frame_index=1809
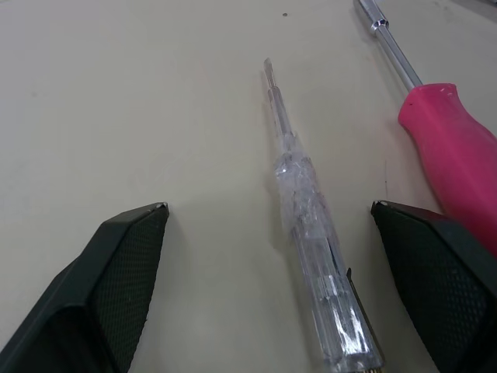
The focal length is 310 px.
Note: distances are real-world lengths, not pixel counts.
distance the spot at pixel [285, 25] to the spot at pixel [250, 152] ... 8.6 cm.
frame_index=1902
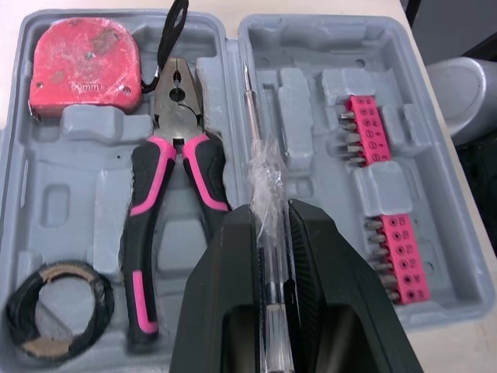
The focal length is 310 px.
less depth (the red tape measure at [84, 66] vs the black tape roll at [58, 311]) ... The black tape roll.
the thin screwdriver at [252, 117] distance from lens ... 13.5 cm.
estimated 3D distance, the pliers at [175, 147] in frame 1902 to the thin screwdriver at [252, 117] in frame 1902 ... 5.8 cm.
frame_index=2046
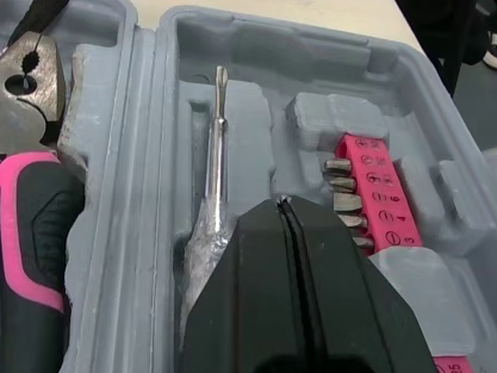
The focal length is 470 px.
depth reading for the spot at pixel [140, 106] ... 14.9 cm.
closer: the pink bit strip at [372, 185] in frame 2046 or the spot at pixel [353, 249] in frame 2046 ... The spot at pixel [353, 249] in frame 2046.
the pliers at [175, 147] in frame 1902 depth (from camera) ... 17.2 cm.
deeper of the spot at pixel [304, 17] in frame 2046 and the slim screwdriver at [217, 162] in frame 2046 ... The spot at pixel [304, 17] in frame 2046.
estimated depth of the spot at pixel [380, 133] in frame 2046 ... 16.8 cm.
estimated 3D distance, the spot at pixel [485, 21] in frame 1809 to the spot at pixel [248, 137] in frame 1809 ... 14.7 cm.
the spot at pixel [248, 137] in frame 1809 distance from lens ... 11.7 cm.
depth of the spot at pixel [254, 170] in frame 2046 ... 14.6 cm.
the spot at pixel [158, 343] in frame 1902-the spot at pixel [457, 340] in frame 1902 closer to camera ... The spot at pixel [158, 343] in frame 1902.
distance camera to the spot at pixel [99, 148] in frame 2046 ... 13.7 cm.
